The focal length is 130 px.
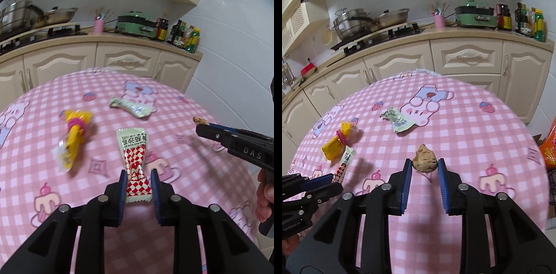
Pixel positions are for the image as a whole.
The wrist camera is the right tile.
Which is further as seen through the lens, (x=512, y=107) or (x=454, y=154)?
(x=512, y=107)

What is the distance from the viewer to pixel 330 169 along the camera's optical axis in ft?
0.647

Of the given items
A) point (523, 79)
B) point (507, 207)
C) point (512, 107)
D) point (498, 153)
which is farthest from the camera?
point (512, 107)

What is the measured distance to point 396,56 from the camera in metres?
0.618

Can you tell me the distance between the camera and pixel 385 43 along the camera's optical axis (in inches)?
21.88

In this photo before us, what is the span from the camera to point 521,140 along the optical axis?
151mm

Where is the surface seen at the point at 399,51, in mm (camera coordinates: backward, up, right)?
(-594, 462, -112)

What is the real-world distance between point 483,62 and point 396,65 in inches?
19.77

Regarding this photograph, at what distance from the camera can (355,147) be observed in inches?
8.53

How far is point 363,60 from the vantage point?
2.107ft

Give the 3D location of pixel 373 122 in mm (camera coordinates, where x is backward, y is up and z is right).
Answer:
(-251, 29, -92)

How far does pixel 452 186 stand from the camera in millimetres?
84

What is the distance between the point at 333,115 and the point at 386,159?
26.4cm

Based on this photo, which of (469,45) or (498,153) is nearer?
(498,153)

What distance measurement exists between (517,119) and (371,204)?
238mm

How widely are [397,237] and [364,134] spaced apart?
0.186m

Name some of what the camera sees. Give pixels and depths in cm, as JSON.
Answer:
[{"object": "brown lumpy scrap", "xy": [424, 159], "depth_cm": 12.2}]

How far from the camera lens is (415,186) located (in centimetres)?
15.3
